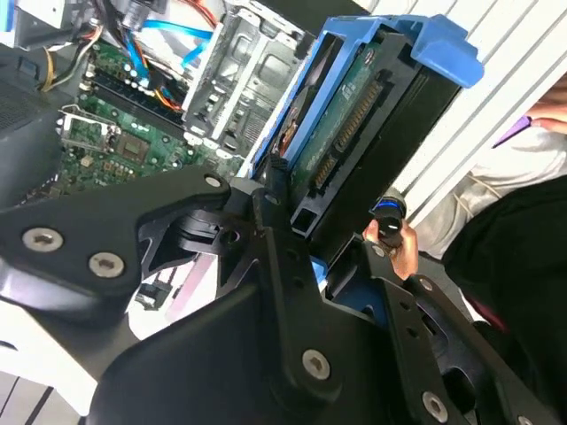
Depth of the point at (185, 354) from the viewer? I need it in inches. 2.4in
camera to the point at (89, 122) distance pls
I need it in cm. 48.3cm
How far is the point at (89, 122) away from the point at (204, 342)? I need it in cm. 51.0cm
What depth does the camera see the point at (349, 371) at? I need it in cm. 7.2cm
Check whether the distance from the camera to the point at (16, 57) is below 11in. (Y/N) N
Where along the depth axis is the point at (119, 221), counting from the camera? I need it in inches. 3.0in
